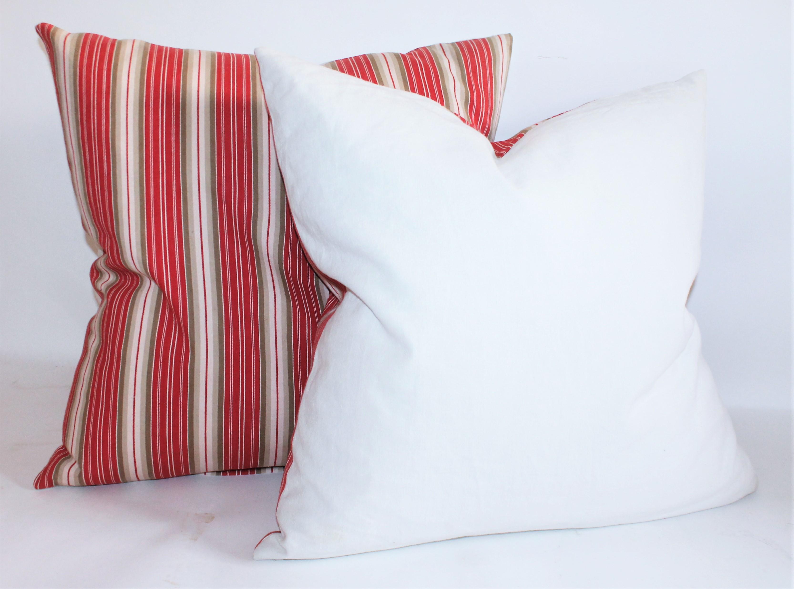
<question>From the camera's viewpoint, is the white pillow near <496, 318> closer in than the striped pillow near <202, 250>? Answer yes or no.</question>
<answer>Yes.</answer>
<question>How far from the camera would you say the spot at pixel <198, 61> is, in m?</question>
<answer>About 0.959m.</answer>
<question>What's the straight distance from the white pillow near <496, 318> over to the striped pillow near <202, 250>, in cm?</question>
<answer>About 38.0cm.</answer>
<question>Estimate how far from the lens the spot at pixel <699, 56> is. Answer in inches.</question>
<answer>About 48.5in.</answer>
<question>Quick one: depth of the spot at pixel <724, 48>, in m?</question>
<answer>About 1.227m.</answer>
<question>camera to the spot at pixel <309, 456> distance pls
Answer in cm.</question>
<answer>About 80.0cm.</answer>
